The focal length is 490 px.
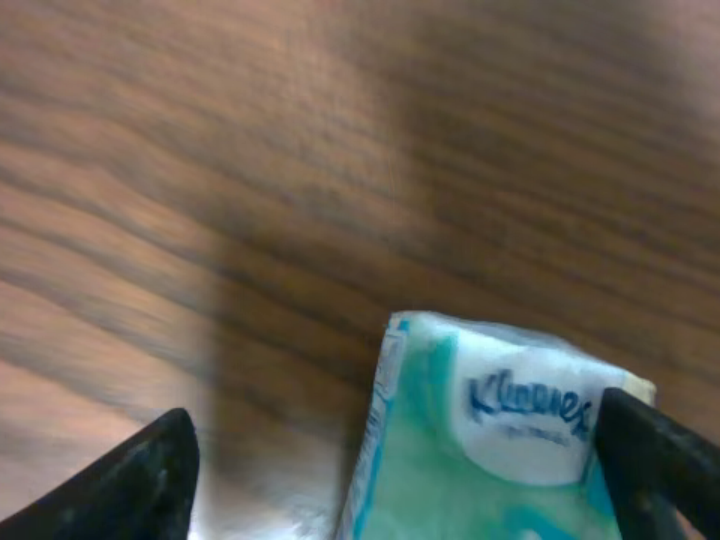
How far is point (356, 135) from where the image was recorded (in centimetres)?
12.0

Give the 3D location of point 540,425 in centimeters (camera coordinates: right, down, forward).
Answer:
(3.2, 2.8, 8.5)

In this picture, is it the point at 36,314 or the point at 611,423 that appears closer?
the point at 611,423

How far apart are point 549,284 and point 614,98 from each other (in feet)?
0.168

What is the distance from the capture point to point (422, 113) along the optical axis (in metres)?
0.121

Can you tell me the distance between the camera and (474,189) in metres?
0.119

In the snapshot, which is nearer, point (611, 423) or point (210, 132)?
point (611, 423)

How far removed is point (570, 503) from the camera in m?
0.084

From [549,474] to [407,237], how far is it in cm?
6.0

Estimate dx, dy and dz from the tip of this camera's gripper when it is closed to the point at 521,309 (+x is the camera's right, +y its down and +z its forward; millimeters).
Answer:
(35, -25, 21)

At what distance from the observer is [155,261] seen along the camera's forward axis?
0.118m

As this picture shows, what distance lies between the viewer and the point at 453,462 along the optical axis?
0.085m

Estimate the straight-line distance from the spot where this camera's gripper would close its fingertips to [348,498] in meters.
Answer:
0.018

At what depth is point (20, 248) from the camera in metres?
0.118

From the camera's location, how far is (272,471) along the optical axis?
0.113m

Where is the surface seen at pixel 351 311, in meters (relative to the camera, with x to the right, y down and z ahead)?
(-0.002, 0.010, 0.116)

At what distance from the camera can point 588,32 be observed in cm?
12.2

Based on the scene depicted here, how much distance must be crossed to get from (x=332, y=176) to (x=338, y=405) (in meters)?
0.055

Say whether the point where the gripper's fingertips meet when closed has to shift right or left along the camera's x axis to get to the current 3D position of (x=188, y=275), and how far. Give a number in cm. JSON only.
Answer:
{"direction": "left", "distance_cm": 4.5}

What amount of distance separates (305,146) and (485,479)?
0.275 ft

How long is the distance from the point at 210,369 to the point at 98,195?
5.0 centimetres

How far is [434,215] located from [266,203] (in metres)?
0.041

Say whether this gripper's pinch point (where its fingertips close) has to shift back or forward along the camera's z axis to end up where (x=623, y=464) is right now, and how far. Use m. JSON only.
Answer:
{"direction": "back", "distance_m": 0.019}

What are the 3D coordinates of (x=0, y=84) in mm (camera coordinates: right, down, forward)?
(-87, -45, 122)
